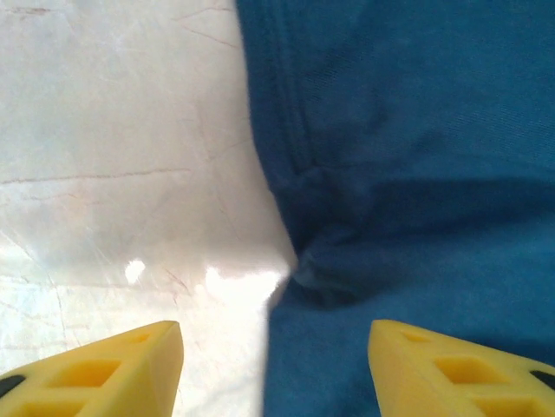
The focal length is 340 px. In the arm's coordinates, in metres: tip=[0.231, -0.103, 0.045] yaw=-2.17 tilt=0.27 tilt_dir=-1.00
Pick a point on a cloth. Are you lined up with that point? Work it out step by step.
Cloth: pixel (403, 115)
Where the gripper would land: (265, 291)
Error right in the picture ≈ 0.044 m
Error up in the picture ≈ 0.060 m
Picture right, in the arm's axes = (cos(yaw), sin(yaw)) = (cos(-2.17), sin(-2.17)) = (-0.564, -0.826)
Picture up, in the arm's axes = (-sin(yaw), cos(yaw)) = (0.826, -0.564)
Move = error right × picture right + error up × picture up = 0.044 × (-0.564, -0.826) + 0.060 × (0.826, -0.564) = (0.025, -0.070) m
New position = tip + move = (0.231, -0.103) + (0.025, -0.070) = (0.256, -0.173) m
Length of the move = √(0.025² + (-0.070)²) = 0.074 m
Lined up (within 0.02 m)? 0.074 ≥ 0.02, so no
